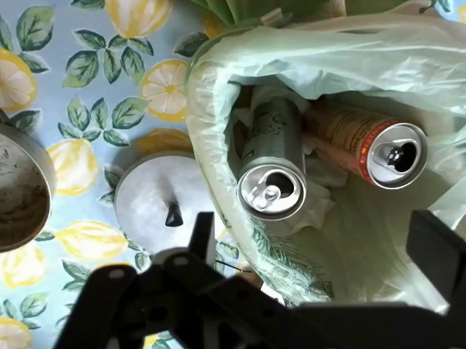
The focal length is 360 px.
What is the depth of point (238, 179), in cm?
27.7
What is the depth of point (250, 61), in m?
0.232
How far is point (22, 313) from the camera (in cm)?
53.7
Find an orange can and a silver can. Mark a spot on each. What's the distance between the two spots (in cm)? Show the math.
Orange can: pixel (372, 143), depth ≈ 27.5 cm
Silver can: pixel (271, 185), depth ≈ 27.7 cm
Offset across the image ≈ 8.3 cm
Depth offset = 27.7 − 27.5 = 0.2 cm
Distance = √(offset across the image² + depth offset²) = √(8.3² + 0.2²) = 8.3 cm
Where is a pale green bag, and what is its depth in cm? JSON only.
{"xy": [448, 87], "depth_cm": 22.3}
